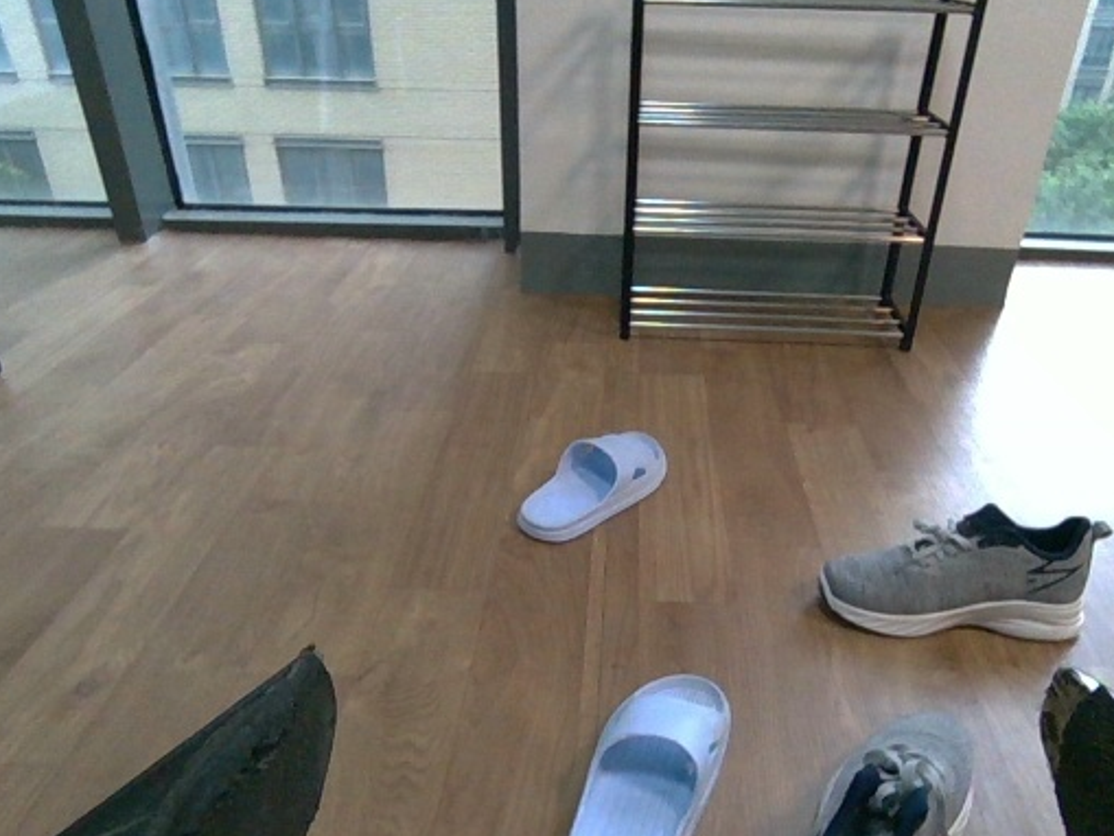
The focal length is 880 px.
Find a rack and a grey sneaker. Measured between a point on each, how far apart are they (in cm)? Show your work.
Rack: pixel (675, 309), depth: about 158.9 cm
Grey sneaker: pixel (985, 572), depth: about 83.4 cm
Offset in the image plane: about 47.9 cm
Depth offset = 158.9 - 83.4 = 75.5 cm
Total distance = sqrt(offset in the image plane^2 + depth offset^2) = sqrt(47.9^2 + 75.5^2) = 89.4 cm
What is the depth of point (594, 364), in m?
1.40
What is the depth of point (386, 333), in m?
1.50
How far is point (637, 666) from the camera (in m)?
0.82
